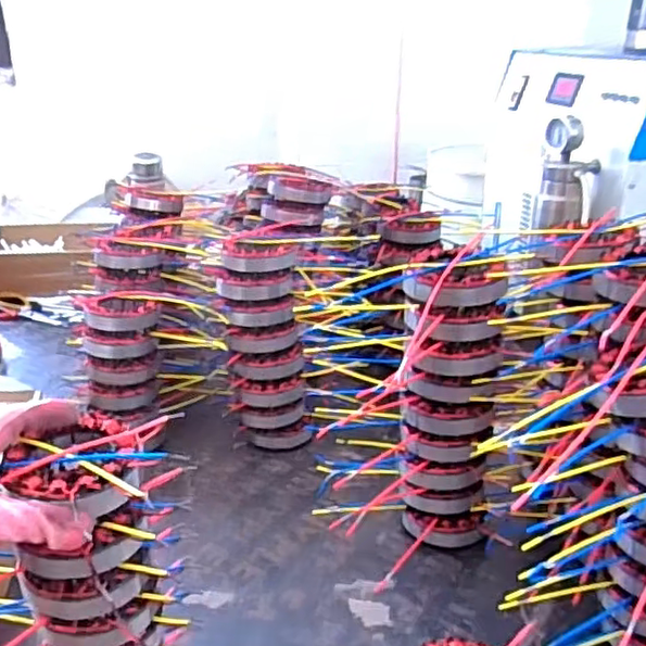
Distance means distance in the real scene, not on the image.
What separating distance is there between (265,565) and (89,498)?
11.91 inches

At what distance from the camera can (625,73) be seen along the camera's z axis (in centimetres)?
84.9

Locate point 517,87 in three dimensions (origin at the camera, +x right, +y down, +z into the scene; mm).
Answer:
(285, -349, 1065)

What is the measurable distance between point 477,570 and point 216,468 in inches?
12.36

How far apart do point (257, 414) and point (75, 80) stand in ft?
4.806

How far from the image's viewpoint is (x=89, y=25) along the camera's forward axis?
185.5cm

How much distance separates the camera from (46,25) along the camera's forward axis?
182.0 centimetres

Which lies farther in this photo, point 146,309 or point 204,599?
point 146,309

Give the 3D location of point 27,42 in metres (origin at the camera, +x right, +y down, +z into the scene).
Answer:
(-0.799, -0.754, 1.822)

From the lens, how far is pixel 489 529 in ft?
2.220

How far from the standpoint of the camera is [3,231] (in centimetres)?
136.8

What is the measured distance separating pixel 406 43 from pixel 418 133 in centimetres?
19.3

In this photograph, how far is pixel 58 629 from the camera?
42.9cm

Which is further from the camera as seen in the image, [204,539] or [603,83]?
[603,83]

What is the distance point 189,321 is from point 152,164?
64.4 centimetres

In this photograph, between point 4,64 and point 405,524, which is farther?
point 4,64

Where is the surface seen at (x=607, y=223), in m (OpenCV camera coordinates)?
(0.272, -0.095, 0.695)

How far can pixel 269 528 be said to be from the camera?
71.1cm

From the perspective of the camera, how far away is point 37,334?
3.721ft

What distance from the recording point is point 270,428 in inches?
32.84

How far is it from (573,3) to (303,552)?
1.446 meters

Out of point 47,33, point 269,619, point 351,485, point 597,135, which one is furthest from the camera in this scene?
point 47,33

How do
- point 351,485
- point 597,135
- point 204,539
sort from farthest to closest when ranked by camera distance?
point 597,135 → point 351,485 → point 204,539
